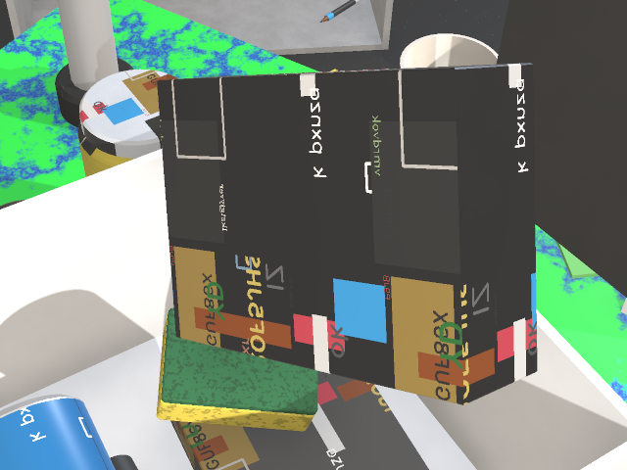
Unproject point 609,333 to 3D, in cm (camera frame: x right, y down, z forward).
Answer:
(21.6, 7.2, 74.6)

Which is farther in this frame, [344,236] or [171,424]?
[171,424]

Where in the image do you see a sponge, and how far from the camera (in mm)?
(231, 387), 612 mm

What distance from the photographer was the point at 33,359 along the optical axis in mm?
668

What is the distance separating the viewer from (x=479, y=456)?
0.65 metres

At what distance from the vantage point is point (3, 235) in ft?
1.91

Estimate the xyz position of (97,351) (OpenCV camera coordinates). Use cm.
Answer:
(-14.8, 7.9, 69.9)

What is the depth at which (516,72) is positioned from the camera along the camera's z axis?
467mm

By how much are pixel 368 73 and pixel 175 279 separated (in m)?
0.19

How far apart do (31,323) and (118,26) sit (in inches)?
16.45

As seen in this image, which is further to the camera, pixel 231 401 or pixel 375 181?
pixel 231 401

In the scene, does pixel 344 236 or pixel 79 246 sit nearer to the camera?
pixel 344 236

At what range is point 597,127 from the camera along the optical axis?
0.59 meters

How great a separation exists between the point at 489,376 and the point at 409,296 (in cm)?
5.2

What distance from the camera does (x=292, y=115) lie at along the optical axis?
50.5 cm

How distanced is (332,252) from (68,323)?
0.24m

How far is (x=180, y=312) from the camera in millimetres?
593

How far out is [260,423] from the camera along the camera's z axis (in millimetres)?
631
